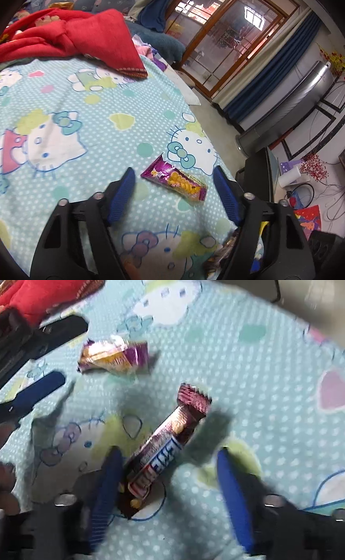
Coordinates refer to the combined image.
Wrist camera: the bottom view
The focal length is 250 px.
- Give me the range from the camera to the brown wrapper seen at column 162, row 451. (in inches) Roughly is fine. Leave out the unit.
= 5
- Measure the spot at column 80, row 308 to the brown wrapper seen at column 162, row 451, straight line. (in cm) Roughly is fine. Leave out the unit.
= 30
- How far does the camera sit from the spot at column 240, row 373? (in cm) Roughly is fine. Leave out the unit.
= 15
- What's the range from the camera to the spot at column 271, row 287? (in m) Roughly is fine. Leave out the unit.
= 0.65
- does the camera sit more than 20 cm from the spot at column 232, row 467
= Nope
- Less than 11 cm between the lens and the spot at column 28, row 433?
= Nope
